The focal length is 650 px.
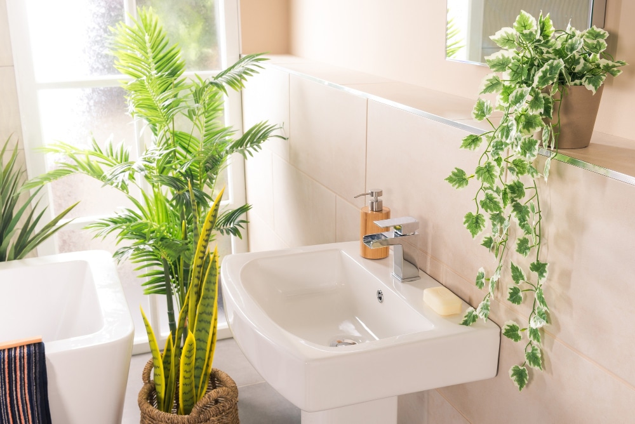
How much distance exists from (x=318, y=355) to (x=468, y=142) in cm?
51

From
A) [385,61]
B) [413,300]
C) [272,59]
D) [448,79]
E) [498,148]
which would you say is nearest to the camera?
[498,148]

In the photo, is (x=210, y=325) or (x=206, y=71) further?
(x=206, y=71)

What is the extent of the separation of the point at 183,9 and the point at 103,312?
61.4 inches

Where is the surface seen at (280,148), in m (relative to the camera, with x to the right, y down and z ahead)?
(-0.16, -0.27, 2.72)

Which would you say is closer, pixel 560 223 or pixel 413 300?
pixel 560 223

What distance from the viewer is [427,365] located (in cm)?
137

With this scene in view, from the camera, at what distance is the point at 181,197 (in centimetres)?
245

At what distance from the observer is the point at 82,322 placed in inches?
88.4

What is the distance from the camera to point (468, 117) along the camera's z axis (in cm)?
150

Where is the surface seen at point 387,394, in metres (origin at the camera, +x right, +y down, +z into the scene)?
(0.15, 0.38, 1.36)

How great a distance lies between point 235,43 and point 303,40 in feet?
1.19

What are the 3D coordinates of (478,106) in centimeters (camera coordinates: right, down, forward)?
(30, -20, 120)

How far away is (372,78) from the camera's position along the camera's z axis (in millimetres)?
2250

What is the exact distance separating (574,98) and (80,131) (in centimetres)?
236

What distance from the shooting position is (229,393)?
2.21 meters

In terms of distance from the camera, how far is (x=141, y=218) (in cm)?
285

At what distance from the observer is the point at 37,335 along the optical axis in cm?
228

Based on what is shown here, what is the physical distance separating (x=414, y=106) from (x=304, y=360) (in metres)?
0.75

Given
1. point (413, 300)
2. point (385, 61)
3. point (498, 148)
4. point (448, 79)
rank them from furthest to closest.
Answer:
point (385, 61) → point (448, 79) → point (413, 300) → point (498, 148)

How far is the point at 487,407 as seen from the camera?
1513 millimetres

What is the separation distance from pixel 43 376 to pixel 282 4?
2.04 metres

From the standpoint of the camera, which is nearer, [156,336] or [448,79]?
[448,79]
